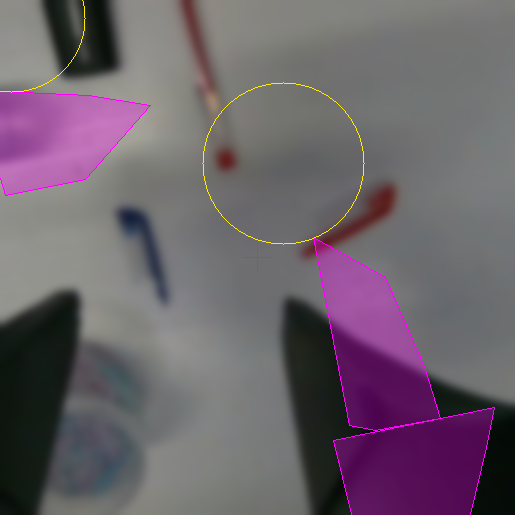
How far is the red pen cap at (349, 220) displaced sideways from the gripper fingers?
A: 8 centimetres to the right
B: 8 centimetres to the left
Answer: A
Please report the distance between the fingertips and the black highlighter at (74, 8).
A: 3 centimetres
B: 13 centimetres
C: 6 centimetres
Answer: B
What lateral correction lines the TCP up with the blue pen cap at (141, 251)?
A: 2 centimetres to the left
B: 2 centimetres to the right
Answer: A
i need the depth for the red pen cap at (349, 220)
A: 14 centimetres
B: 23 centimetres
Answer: B
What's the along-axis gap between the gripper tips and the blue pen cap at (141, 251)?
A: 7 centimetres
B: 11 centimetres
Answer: A
